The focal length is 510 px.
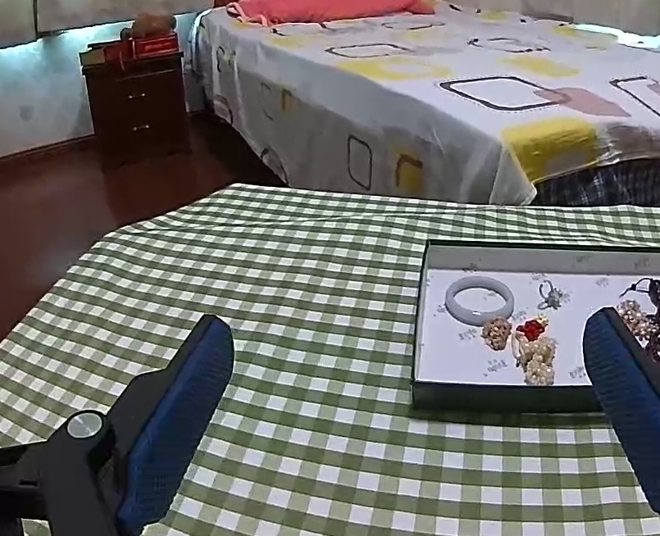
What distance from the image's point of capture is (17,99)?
204.7 cm

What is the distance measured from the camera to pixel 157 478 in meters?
0.084

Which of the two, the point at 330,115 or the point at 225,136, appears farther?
the point at 225,136

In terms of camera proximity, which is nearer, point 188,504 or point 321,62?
point 188,504

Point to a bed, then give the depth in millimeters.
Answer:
(467, 96), 881 millimeters

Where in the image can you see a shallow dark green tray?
[584, 395]

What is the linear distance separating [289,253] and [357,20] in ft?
5.731

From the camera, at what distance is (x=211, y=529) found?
30.9cm

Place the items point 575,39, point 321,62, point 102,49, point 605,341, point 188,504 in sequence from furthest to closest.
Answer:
point 102,49 → point 575,39 → point 321,62 → point 188,504 → point 605,341

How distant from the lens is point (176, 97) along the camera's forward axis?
2101mm

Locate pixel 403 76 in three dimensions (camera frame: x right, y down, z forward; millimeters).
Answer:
(152, -404, 1004)

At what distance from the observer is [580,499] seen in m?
0.299

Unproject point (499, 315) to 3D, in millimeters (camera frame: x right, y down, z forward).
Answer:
(161, 49, 465)

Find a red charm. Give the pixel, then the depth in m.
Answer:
(533, 329), 0.439 m

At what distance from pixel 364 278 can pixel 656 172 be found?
80.2cm

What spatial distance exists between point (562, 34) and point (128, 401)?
2061mm

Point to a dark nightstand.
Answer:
[136, 96]

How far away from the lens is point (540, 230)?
0.621 m

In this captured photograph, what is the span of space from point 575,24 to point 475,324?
200.3 cm

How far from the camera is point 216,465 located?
1.166 ft

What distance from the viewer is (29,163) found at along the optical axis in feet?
7.287

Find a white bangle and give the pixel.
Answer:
[478,297]
